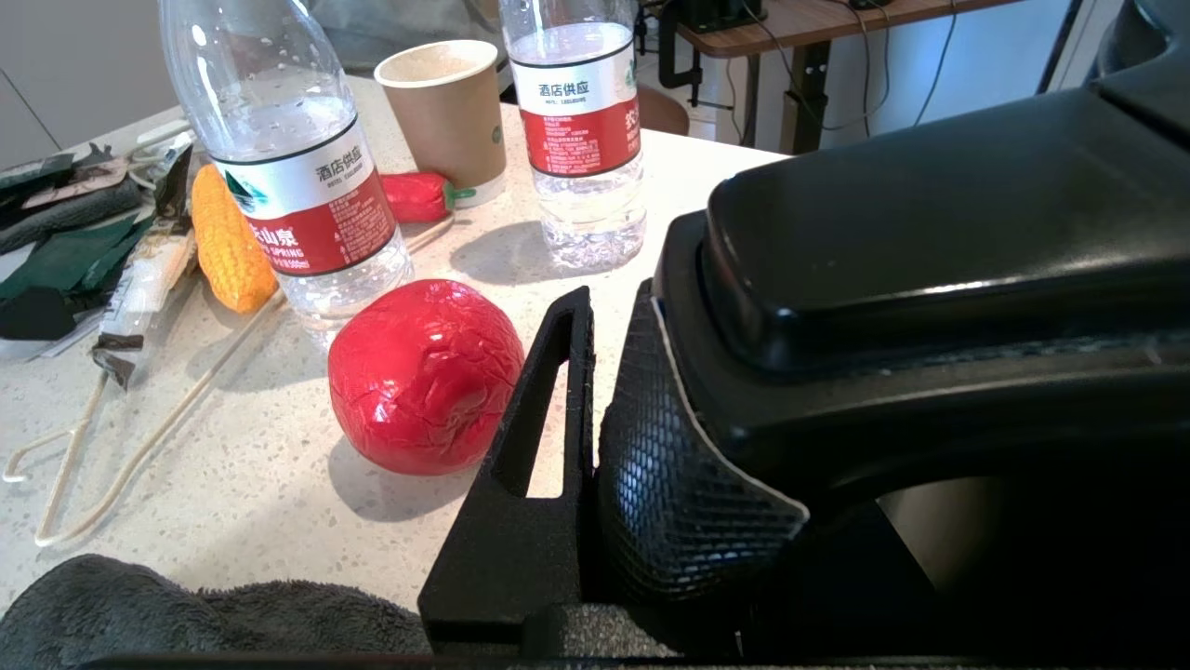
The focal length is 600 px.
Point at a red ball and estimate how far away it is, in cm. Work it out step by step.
Position in the image: (428, 355)
Edge pixels: (381, 466), (458, 283)
Span in pixels = √((458 − 381)² + (466 − 283)²) = 199 px
Actual span ≈ 7.9 cm
Depth = focal length × actual span ÷ span in pixels = 600 × 7.9 ÷ 199 = 23.8 cm
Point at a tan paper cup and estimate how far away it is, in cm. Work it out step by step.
Position in the image: (435, 77)
Edge pixels: (433, 42), (444, 176)
Span in pixels = √((444 − 433)² + (176 − 42)²) = 134 px
Actual span ≈ 9.1 cm
Depth = focal length × actual span ÷ span in pixels = 600 × 9.1 ÷ 134 = 40.7 cm
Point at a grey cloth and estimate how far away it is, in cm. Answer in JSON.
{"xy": [100, 610], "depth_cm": 18.0}
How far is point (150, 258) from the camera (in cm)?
36.3
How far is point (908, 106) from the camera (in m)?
1.473
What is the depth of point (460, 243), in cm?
40.1
